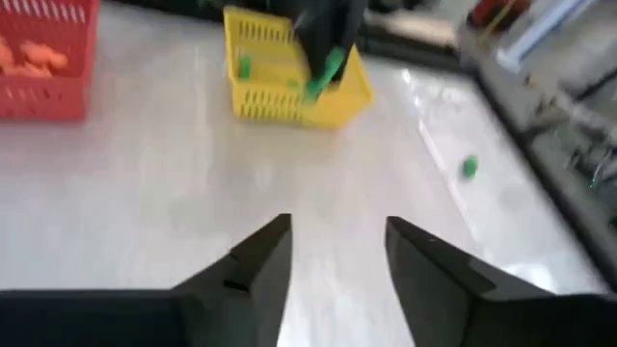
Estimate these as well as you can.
[request] If I want the fingers aimed exactly at the red tray seen at <54, 23>, how do I shift them without going forward? (in mm)
[reply] 256 to the left, 88 up
[request] What is the forward (approach-axis) distance from the jaw tips to the small green plastic decoration seen at <469, 164>? (in mm) Just the number.
[reply] 333
[request] How would the gripper need to translate, in its own coordinates, for its tips to touch the yellow tray seen at <266, 94>? (in mm)
[reply] 55 to the left, 22 up, 221 forward
[request] gripper to the small green plastic decoration seen at <469, 164>: go left or go right?
[reply] right
[request] Tell me the distance from the viewpoint to the red tray seen at <54, 23>. (in mm) Just the number.
[reply] 293
